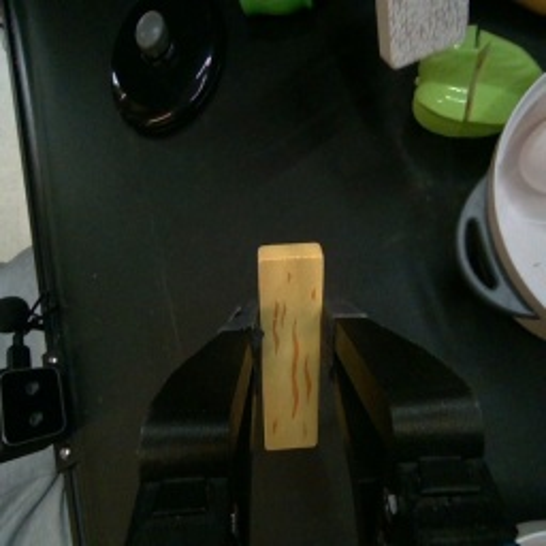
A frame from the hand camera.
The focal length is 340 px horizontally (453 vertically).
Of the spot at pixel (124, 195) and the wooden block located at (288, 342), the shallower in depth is the wooden block located at (288, 342).
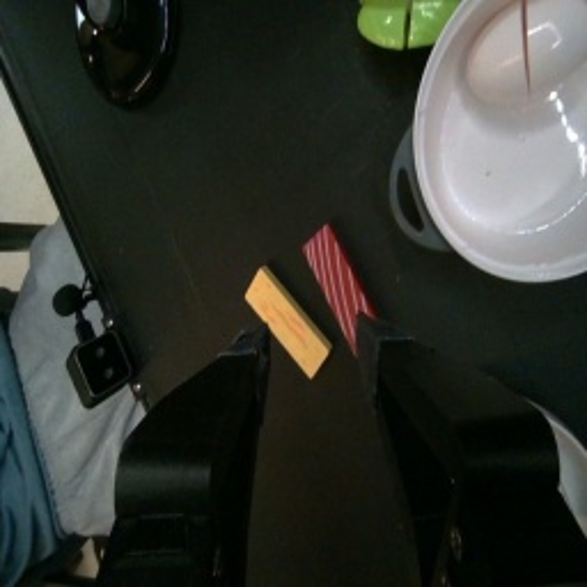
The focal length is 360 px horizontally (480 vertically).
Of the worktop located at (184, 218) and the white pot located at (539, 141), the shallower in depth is the white pot.
